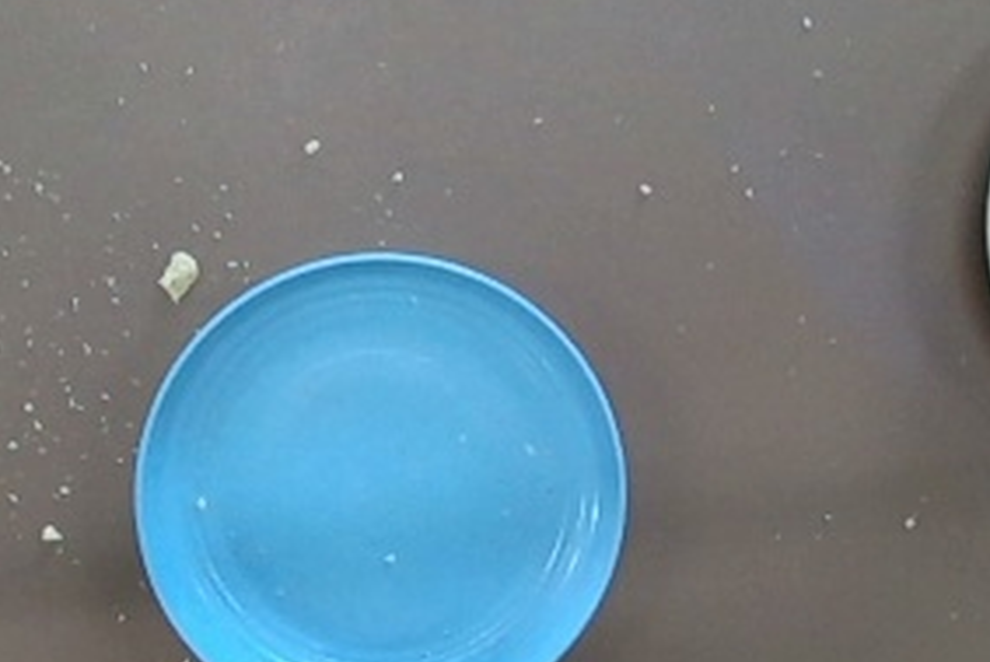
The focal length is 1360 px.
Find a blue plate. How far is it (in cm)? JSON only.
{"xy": [383, 478], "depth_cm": 56.3}
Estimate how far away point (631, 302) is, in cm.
55.9
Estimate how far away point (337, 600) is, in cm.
57.0
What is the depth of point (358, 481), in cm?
56.3
